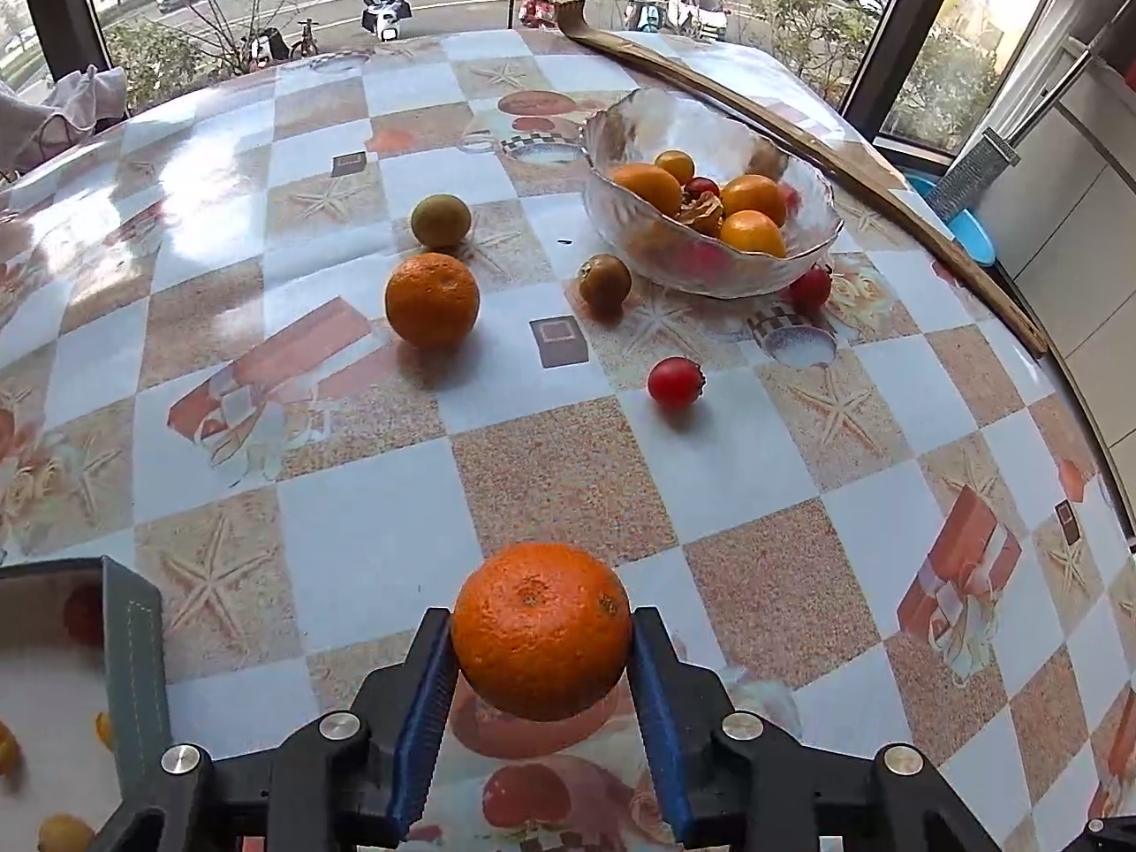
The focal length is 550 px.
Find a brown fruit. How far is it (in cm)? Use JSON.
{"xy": [606, 281], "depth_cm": 21.2}
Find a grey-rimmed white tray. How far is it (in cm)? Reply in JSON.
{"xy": [132, 674], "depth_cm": 12.7}
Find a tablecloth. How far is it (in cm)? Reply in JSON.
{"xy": [361, 533], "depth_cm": 17.7}
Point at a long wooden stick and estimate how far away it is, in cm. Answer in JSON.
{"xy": [803, 144], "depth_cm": 29.3}
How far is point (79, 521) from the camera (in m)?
0.165
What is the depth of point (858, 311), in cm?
24.5
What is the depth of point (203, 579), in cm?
16.4
